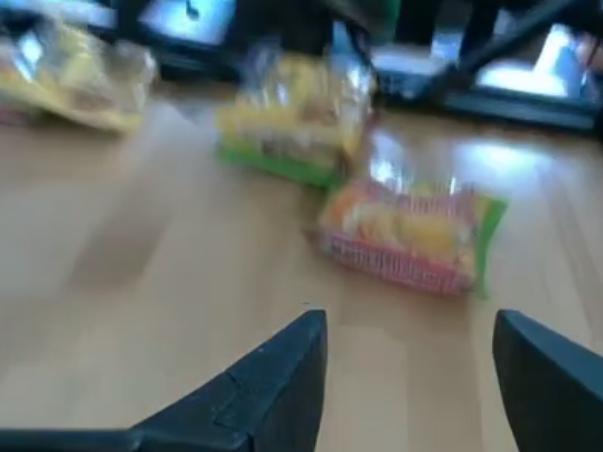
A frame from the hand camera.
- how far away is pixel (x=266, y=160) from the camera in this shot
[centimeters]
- 44.1 cm
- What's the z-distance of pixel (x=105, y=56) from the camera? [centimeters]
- 52.2 cm
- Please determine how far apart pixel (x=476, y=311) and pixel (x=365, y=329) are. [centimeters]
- 8.8 cm
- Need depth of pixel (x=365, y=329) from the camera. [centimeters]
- 34.5 cm
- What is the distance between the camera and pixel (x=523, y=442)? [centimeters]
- 8.5 cm
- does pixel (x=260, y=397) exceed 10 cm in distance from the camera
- No
